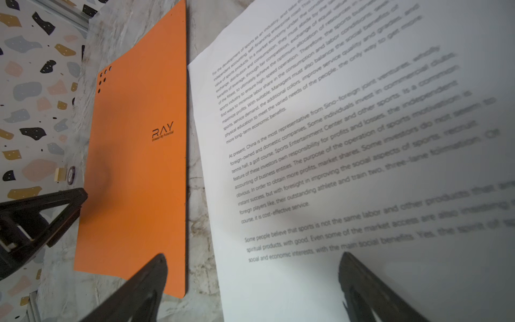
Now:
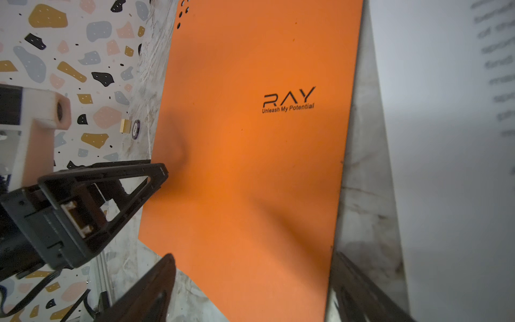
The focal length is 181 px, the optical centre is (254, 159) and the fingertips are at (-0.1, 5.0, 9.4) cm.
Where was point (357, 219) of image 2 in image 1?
[196, 192]
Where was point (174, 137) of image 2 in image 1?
[100, 167]
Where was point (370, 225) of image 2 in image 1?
[200, 194]
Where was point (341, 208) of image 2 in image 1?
[190, 189]
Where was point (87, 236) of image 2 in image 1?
[12, 251]
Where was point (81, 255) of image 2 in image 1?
[7, 265]
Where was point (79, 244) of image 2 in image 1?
[5, 258]
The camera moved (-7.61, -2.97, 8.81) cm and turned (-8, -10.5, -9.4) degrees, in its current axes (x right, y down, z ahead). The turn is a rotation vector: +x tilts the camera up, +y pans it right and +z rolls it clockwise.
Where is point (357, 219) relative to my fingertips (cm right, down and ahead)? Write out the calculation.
In image 1: (196, 192)
Lens distortion: small
Corrected for the turn = (196, 192) rotated by (8, 10.5, 9.4) degrees = (229, 159)
Shift in x = 229 - 357 = -128 px
Pixels from centre = 229 - 254 = -25 px
Depth = (focal length * move right - pixels from centre * move ahead) / shift = (181 * (-7.61) - (-25) * 8.81) / (-128) = (-1377.41 - (-220.25)) / (-128) = -1157.16 / (-128) = 9.0 cm
Right of the camera: about 5.2 cm
Down from the camera: about 2.8 cm
Offset = (right, down, depth) - fingertips = (5.2, 2.8, 9.0) - (-0.1, 5.0, 9.4) = (5.3, -2.2, -0.4) cm
Between the fingers? no
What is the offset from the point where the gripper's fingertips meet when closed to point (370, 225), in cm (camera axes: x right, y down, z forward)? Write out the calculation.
In image 1: (200, 194)
Lens distortion: small
Corrected for the turn = (200, 194) rotated by (8, 10.5, 9.4) degrees = (232, 161)
Shift in x = 232 - 370 = -138 px
Pixels from centre = 232 - 254 = -22 px
Depth = (focal length * move right - pixels from centre * move ahead) / shift = (181 * (-7.61) - (-22) * 8.81) / (-138) = (-1377.41 - (-193.82)) / (-138) = -1183.59 / (-138) = 8.6 cm
Right of the camera: about 5.6 cm
Down from the camera: about 3.0 cm
Offset = (right, down, depth) - fingertips = (5.6, 3.0, 8.6) - (-0.1, 5.0, 9.4) = (5.7, -2.0, -0.8) cm
Between the fingers? no
